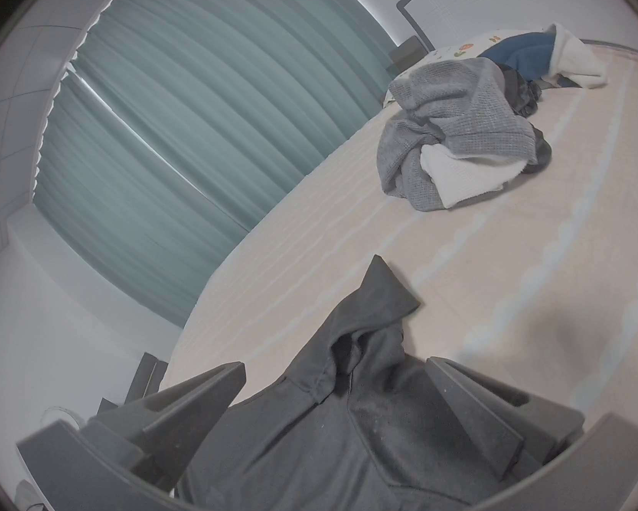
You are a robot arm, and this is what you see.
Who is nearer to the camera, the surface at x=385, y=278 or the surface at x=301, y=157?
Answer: The surface at x=385, y=278.
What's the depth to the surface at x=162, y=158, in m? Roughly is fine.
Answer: 1.13 m.
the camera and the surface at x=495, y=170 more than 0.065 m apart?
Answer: Yes.
